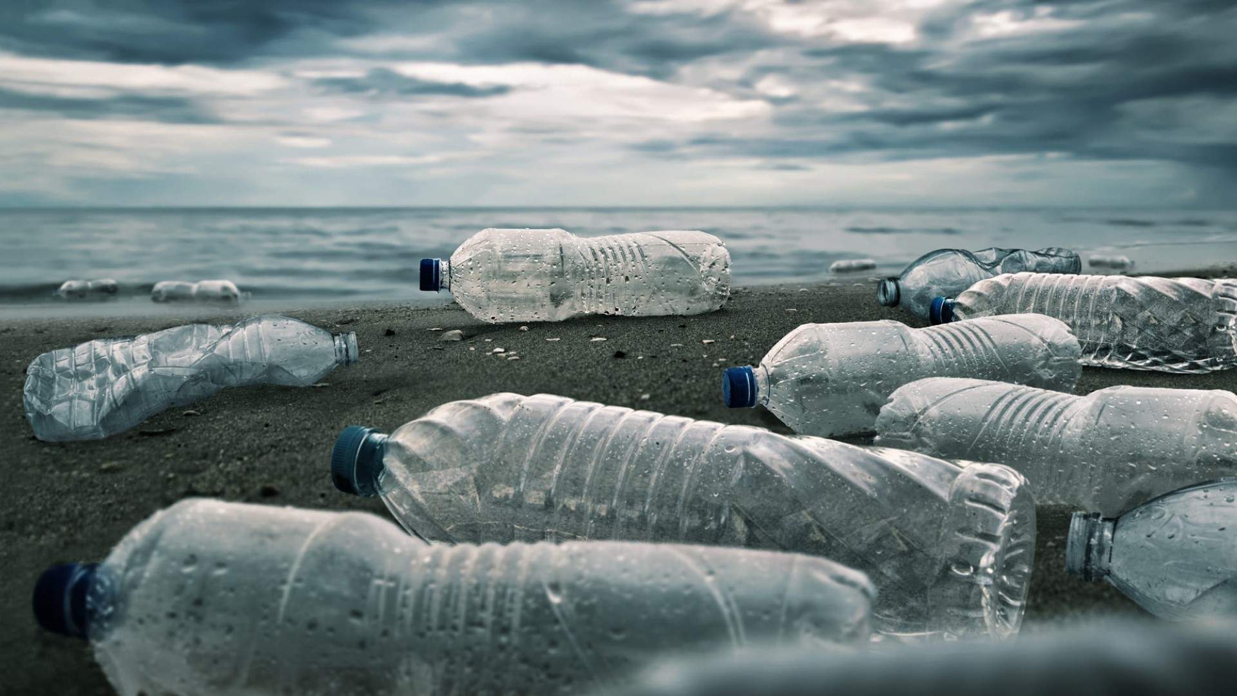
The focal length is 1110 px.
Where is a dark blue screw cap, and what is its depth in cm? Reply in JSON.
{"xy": [63, 599], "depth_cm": 44.1}
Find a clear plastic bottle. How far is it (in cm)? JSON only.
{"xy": [417, 604], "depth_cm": 45.4}
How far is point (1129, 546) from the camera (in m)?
0.569
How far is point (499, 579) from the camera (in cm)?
45.6
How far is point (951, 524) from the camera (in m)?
0.558
